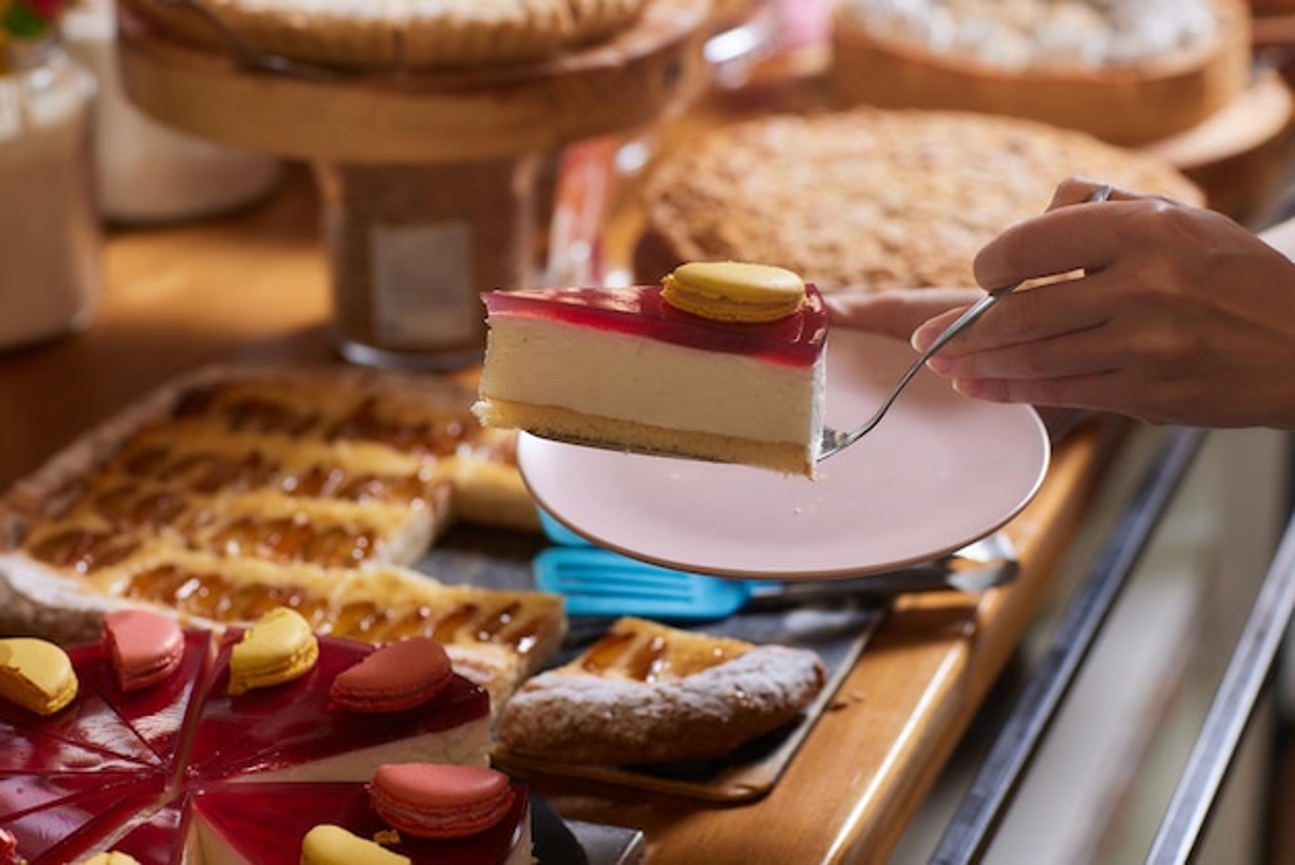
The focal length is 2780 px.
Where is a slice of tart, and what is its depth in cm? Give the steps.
Location: (665, 367)
Opposite edges: (487, 359), (822, 371)
Span in the image = √((822 - 487)² + (371 - 359)²) = 335 px
Real span ≈ 11.1 cm
Depth = focal length · real span / span in the image = 2780 · 11.1 / 335 = 92.1 cm
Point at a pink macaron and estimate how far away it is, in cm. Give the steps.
Location: (439, 797)
Opposite edges: (369, 795), (512, 801)
Span in the image = √((512 - 369)² + (801 - 795)²) = 143 px
Real span ≈ 4.5 cm
Depth = focal length · real span / span in the image = 2780 · 4.5 / 143 = 87.5 cm
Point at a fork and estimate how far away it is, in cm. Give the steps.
Location: (940, 342)
Opposite edges: (820, 460), (1109, 185)
Span in the image = √((1109 - 820)² + (460 - 185)²) = 399 px
Real span ≈ 13.8 cm
Depth = focal length · real span / span in the image = 2780 · 13.8 / 399 = 96.2 cm
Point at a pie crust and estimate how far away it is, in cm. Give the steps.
Location: (869, 191)
Opposite edges: (646, 212), (1196, 187)
Span in the image = √((1196 - 646)² + (212 - 187)²) = 551 px
Real span ≈ 26.2 cm
Depth = focal length · real span / span in the image = 2780 · 26.2 / 551 = 132.2 cm
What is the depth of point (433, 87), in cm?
118.5
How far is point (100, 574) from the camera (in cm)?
109.1
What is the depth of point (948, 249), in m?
1.251
